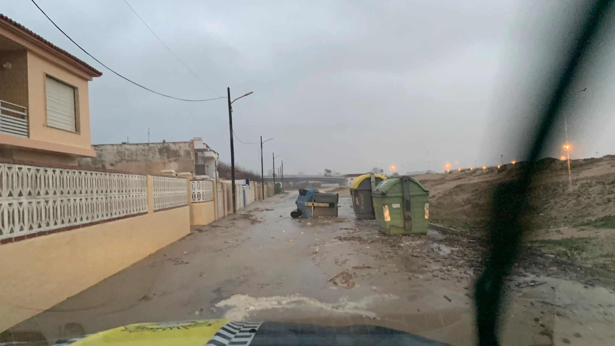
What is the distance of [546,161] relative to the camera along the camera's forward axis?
44.8 ft

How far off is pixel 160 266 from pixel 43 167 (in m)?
3.40

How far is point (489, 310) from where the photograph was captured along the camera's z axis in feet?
15.3

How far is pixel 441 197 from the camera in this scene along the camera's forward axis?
23969mm

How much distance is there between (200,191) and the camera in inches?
582

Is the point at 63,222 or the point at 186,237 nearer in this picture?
the point at 63,222

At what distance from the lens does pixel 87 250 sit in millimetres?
5918

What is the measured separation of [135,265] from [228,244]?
327cm

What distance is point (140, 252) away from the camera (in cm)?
810

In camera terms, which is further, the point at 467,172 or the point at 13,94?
the point at 467,172

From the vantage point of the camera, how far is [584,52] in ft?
24.7

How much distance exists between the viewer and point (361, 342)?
2.57 m

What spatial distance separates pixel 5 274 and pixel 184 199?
8691 millimetres

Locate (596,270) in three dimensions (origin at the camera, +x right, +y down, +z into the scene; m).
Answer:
(4.39, 1.48, 5.65)

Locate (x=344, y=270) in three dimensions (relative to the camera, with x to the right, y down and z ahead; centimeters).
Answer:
(68, 182, 693)

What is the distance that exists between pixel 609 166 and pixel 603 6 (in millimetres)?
10881

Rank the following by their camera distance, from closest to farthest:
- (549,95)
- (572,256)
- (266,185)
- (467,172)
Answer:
1. (572,256)
2. (549,95)
3. (467,172)
4. (266,185)

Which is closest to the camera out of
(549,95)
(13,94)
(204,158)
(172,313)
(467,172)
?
(172,313)

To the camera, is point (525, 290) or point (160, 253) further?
point (160, 253)

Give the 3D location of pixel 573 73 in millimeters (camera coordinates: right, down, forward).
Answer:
(5677, -2119, 7949)

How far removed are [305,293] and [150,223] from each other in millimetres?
4875

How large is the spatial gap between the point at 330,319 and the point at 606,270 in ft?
14.2

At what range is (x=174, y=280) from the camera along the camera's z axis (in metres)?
6.65
